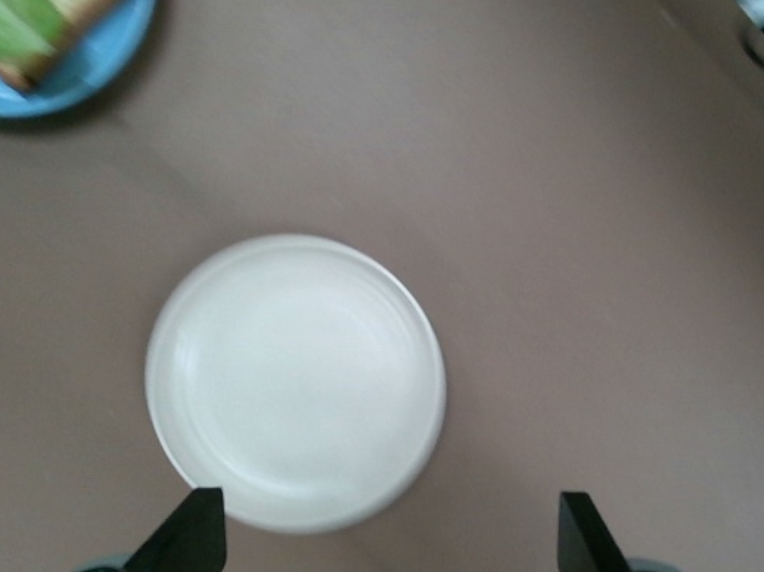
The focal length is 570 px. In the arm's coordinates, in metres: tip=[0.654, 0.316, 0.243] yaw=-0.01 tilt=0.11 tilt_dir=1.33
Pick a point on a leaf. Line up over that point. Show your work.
Leaf: pixel (6, 14)
Going straight down, the gripper lands at: (407, 378)
Error right in the picture ≈ -0.253 m
Error up in the picture ≈ 0.242 m
Picture right, in the arm's axes = (cos(yaw), sin(yaw)) = (cos(-0.01), sin(-0.01)) = (1.000, -0.010)
Picture up, in the arm's axes = (-sin(yaw), cos(yaw)) = (0.010, 1.000)
Move = error right * picture right + error up * picture up = -0.253 * (1.000, -0.010) + 0.242 * (0.010, 1.000) = (-0.251, 0.245) m
New position = tip + move = (0.654, 0.316) + (-0.251, 0.245) = (0.403, 0.561) m
Length of the move = sqrt((-0.251)^2 + 0.245^2) = 0.351 m
Lined up to begin with (within 0.02 m)? 0.351 >= 0.02, so no
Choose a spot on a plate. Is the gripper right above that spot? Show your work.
Plate: pixel (298, 389)
Going straight down, the gripper lands at: (407, 378)
Error right in the picture ≈ -0.077 m
Error up in the picture ≈ -0.008 m
Picture right, in the arm's axes = (cos(yaw), sin(yaw)) = (cos(-0.01), sin(-0.01)) = (1.000, -0.010)
Picture up, in the arm's axes = (-sin(yaw), cos(yaw)) = (0.010, 1.000)
Move = error right * picture right + error up * picture up = -0.077 * (1.000, -0.010) + (-0.008) * (0.010, 1.000) = (-0.077, -0.007) m
New position = tip + move = (0.654, 0.316) + (-0.077, -0.007) = (0.577, 0.309) m
Length of the move = sqrt((-0.077)^2 + (-0.007)^2) = 0.077 m
Lined up (within 0.02 m)? 0.077 >= 0.02, so no
